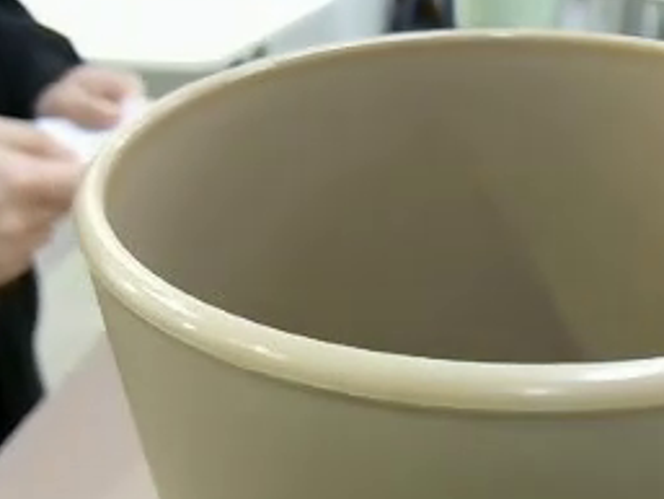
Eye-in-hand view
Where along the depth axis is the surface at [505, 223], counting from the camera? In millimeters, please. Answer in a sentence.
The range from the camera to the surface at [505, 223] is 128 mm.

So how far away from us is the surface at [236, 19] in this picture? In millimeters, please. Tell me briefly.
The scene depth at the surface at [236, 19] is 1388 mm.

what is distance of the surface at [189, 350] to the camera
In millimeters, please. Answer in a sentence.
Seen from the camera, the surface at [189, 350] lies at a depth of 63 mm.

Is the surface at [91, 208] at a shallower depth than the surface at [86, 21]? True or false?
true

Tell me how far into the scene the surface at [272, 1] sits, measured from the camera. In millimeters, please. Tell me briefly.
The surface at [272, 1] is at a depth of 1506 mm.

Give the depth of the surface at [502, 231] relative to the camera. In millimeters, please. Answer in a sentence.
The distance from the camera to the surface at [502, 231] is 128 mm.

